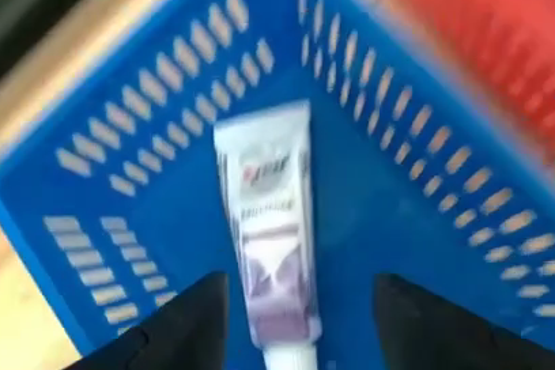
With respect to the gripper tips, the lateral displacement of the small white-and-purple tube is 8mm left.
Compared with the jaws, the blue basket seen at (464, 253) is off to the right.
